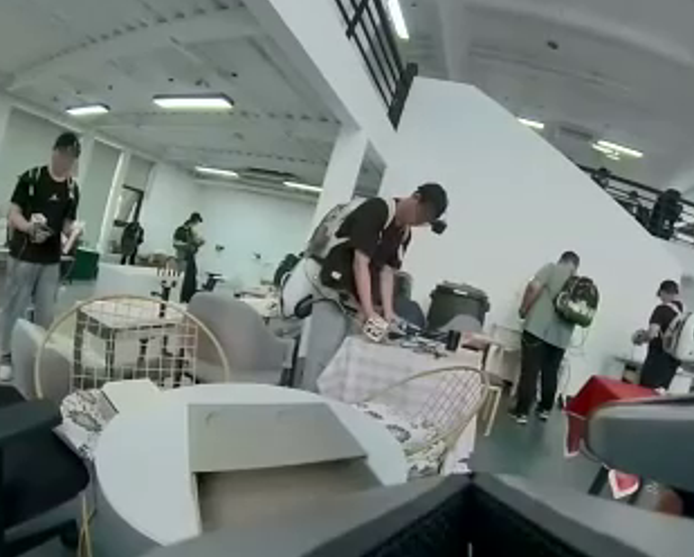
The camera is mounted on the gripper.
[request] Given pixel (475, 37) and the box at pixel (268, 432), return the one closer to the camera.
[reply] The box at pixel (268, 432).
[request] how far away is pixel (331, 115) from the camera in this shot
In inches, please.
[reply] 155.6in.
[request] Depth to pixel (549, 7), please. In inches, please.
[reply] 155.7in.
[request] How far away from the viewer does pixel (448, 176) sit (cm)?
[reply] 385.6cm.
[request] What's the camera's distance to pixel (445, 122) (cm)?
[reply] 397.3cm.
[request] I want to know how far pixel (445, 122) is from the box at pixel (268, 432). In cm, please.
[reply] 429.8cm.
